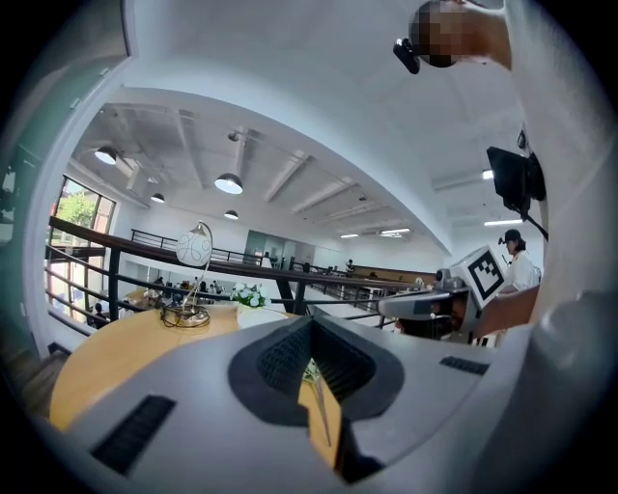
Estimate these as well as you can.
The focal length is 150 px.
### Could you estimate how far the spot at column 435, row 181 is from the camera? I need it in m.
It's roughly 2.726 m from the lens.

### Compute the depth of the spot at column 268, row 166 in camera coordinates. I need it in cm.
377.4 cm from the camera.

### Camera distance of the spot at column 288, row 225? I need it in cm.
The camera is 621.4 cm from the spot at column 288, row 225.

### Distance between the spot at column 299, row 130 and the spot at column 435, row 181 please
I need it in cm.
~364.1 cm

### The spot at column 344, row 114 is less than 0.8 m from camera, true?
no

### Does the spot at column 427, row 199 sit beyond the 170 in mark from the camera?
no

